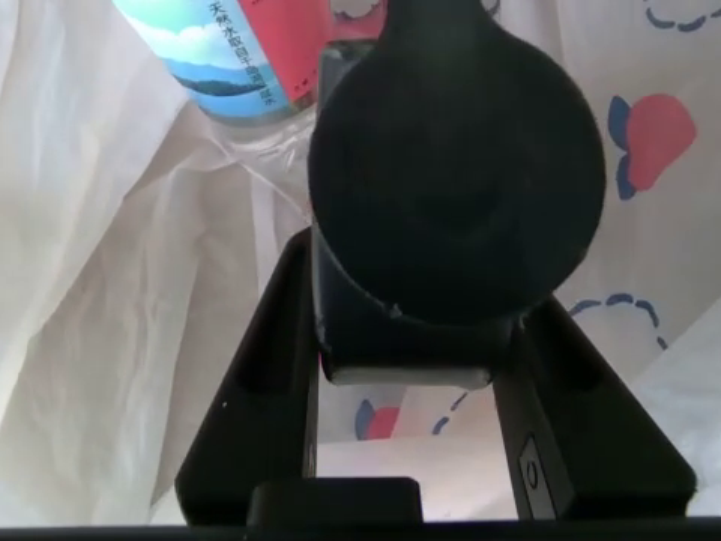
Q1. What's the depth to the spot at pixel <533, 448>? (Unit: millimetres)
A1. 82 mm

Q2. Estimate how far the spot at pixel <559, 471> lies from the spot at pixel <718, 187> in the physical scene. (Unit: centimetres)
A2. 9.3 cm

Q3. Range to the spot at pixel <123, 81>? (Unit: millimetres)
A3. 183 mm

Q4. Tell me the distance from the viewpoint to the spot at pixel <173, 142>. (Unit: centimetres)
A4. 19.9 cm

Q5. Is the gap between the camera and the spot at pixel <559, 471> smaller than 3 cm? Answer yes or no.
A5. no

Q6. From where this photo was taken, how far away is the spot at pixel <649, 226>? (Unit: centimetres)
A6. 13.7 cm

